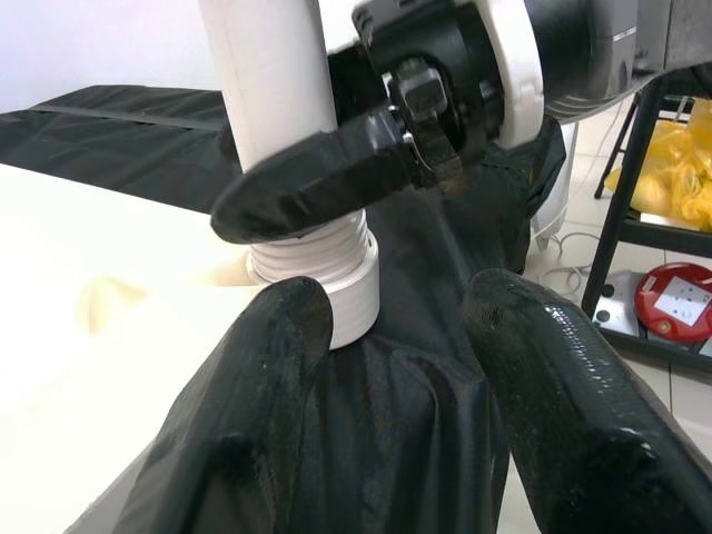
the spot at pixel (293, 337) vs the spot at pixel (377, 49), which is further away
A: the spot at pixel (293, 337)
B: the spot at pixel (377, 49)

B

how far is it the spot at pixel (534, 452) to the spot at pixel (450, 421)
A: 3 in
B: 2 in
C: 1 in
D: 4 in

D

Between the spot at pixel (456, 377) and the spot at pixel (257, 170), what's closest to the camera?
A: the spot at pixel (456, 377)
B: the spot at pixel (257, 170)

B

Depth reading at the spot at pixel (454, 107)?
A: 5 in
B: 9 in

A

